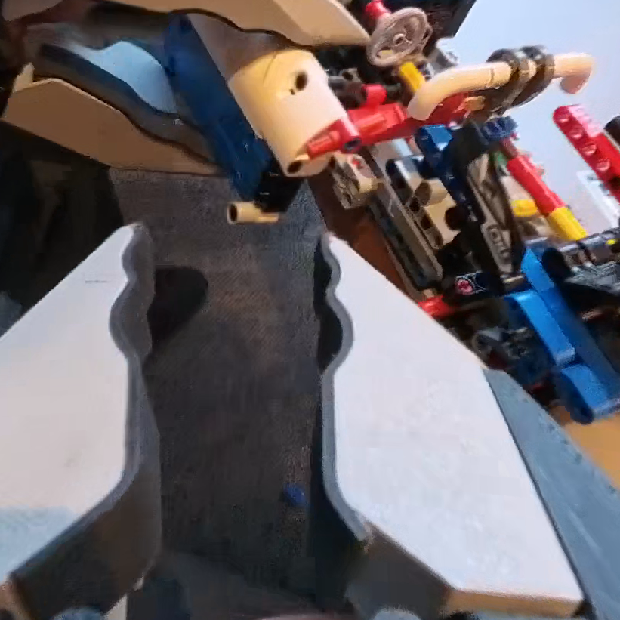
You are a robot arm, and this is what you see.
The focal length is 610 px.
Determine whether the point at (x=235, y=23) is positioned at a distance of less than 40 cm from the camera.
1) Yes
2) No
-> 1
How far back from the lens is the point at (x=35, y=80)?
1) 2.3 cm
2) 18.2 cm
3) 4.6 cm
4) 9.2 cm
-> 2
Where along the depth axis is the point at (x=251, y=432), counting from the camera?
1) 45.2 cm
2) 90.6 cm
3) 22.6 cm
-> 2
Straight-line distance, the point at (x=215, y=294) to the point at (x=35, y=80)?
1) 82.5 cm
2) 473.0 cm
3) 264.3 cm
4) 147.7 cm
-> 1
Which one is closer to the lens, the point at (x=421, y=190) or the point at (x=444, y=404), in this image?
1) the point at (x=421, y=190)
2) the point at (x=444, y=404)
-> 2
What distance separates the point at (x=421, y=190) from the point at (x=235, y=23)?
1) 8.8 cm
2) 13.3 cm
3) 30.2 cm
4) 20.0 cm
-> 1
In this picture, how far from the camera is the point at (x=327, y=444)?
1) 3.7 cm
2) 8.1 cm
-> 2
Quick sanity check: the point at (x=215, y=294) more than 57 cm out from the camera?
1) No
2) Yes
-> 2
